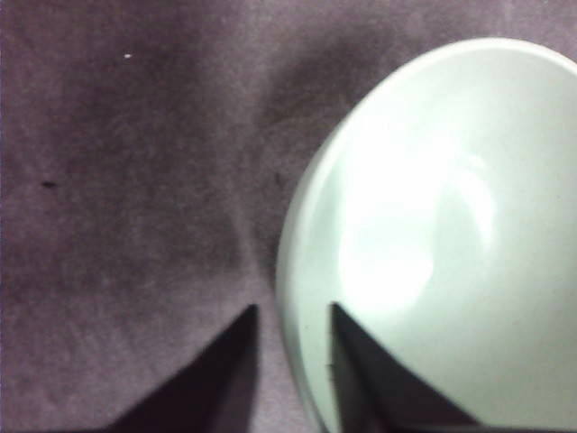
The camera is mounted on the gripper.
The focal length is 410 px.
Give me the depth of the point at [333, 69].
around 6.3 inches
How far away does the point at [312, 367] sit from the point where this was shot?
around 4.3 inches
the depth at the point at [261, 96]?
around 5.9 inches
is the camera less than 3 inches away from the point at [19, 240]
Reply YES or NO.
NO
